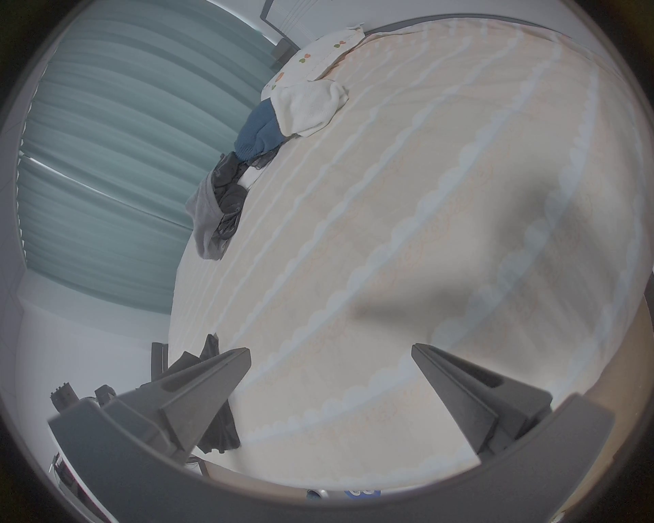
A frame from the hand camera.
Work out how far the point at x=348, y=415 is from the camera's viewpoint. 4.6 in.
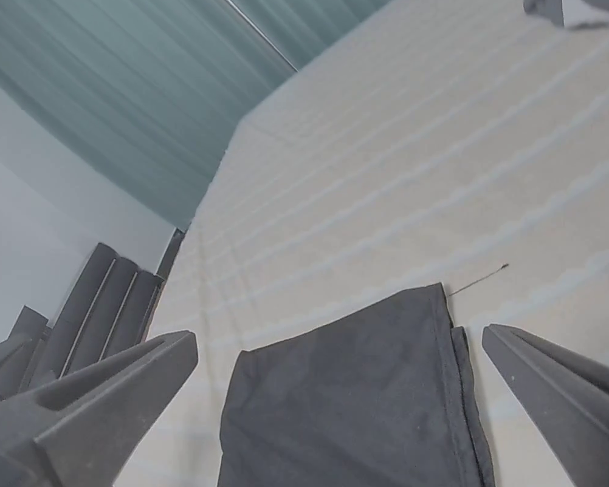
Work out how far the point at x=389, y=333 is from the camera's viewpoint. 12.4 in.
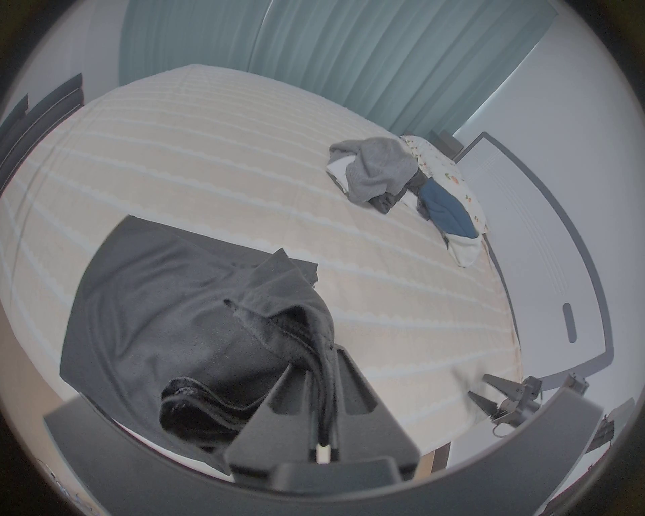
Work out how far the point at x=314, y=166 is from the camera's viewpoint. 14.6 in.
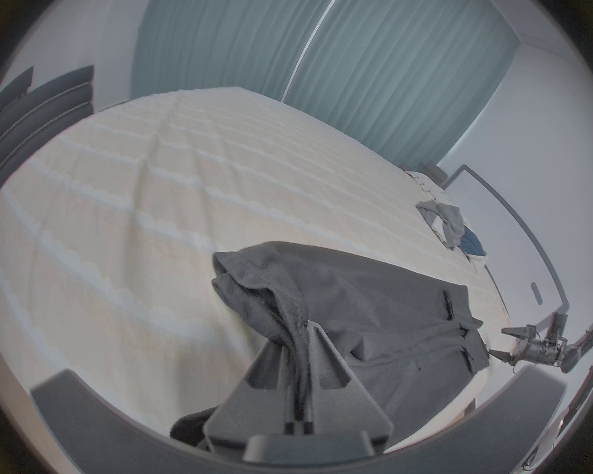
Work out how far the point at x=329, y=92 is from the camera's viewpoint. 42.6 in.
